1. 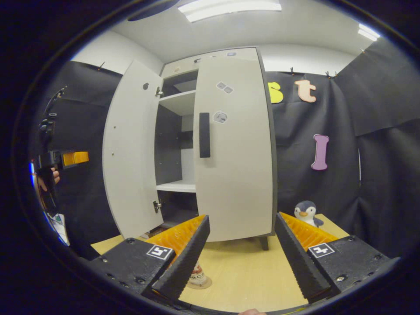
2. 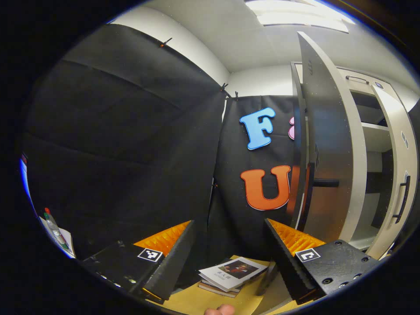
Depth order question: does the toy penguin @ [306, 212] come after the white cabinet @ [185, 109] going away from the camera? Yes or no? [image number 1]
No
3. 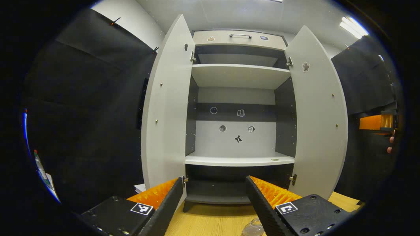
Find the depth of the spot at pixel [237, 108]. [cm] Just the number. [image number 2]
97
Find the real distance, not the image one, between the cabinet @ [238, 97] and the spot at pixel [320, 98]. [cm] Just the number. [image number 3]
48
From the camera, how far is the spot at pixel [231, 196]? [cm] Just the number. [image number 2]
80
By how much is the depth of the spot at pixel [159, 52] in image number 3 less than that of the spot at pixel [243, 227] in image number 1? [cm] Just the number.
19
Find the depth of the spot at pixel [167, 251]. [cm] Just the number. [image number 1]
7
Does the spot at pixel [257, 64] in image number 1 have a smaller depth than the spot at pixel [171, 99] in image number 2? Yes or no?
Yes
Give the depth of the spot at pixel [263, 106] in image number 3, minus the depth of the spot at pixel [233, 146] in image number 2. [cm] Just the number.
-18
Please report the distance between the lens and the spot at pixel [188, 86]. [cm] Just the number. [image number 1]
73
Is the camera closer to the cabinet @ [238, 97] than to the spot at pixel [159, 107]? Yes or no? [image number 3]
No
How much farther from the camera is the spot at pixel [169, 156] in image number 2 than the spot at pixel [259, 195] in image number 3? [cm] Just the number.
55
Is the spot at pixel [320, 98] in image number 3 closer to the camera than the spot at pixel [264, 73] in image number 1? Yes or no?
Yes
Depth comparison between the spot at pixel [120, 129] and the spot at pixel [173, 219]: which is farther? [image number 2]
spot at pixel [173, 219]
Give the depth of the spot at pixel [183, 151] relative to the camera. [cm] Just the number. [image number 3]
43
